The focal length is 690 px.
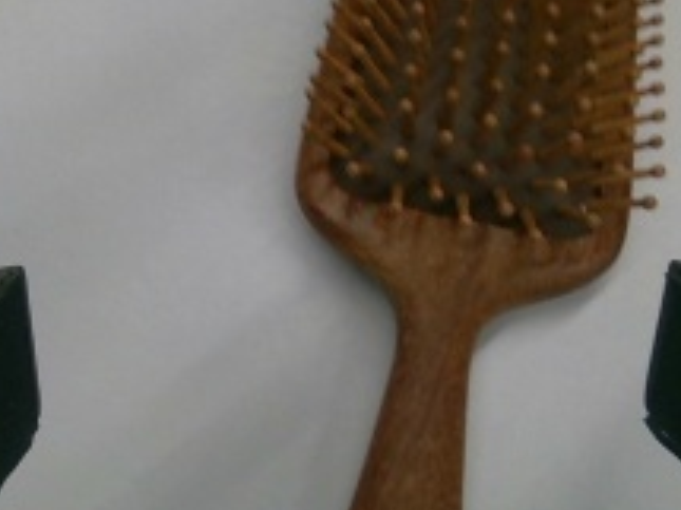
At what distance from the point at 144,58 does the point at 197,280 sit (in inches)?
2.87

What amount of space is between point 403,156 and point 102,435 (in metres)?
0.095

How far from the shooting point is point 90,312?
0.546ft

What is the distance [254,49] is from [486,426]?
123 millimetres

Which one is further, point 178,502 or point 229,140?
point 229,140

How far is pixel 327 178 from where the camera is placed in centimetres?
16.9

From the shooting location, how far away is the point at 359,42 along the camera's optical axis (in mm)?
175

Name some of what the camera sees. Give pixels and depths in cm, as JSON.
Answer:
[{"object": "wooden handle", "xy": [422, 457], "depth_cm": 14.8}]

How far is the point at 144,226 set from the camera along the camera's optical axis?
0.177 m

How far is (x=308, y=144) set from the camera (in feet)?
0.563

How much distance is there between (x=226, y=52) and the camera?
0.201 meters

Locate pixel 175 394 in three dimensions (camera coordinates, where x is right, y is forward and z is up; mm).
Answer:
(-39, 160, -33)

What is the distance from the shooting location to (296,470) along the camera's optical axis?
15.6 cm

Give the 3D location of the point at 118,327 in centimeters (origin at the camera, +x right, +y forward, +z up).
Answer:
(-5.5, 16.6, -1.8)

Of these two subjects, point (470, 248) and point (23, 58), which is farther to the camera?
point (23, 58)

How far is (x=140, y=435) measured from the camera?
0.156m

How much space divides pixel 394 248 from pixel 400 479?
0.053 meters
